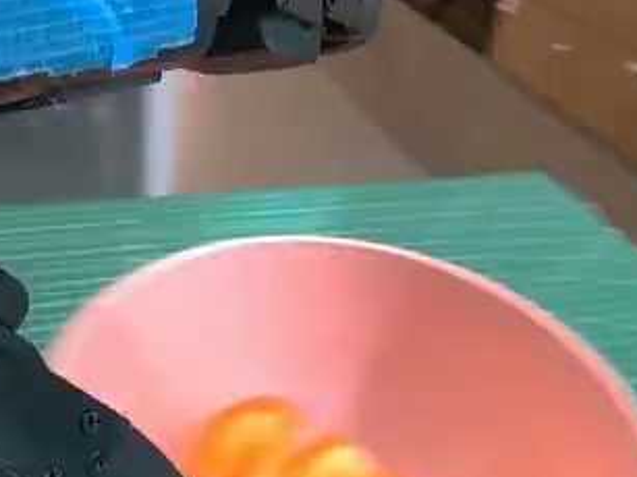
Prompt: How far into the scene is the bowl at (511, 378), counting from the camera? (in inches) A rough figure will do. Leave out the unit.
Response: 13

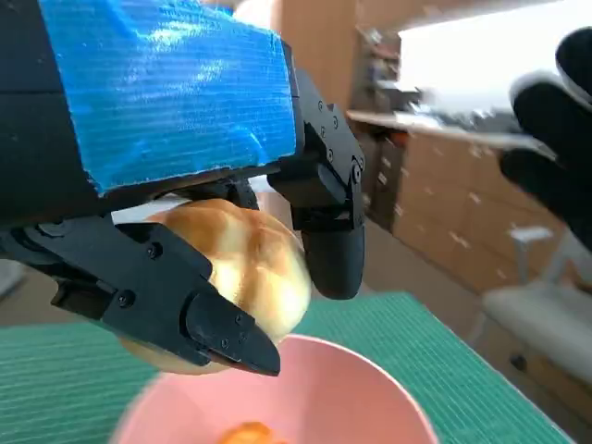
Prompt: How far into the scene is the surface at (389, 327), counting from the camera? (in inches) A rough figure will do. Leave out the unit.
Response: 20

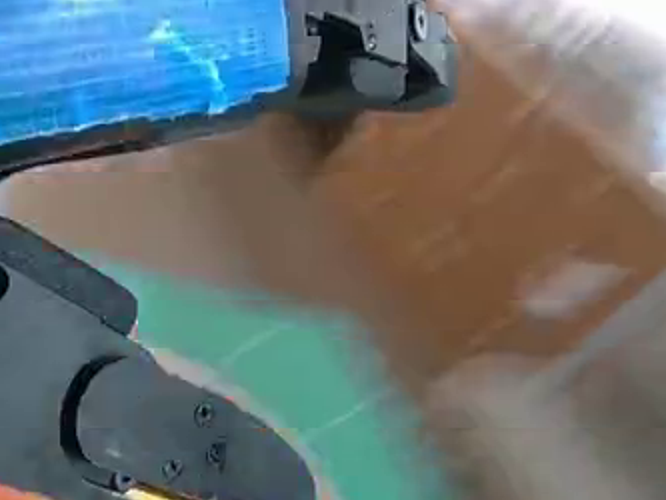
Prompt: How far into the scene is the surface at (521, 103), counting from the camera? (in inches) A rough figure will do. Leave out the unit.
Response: 87

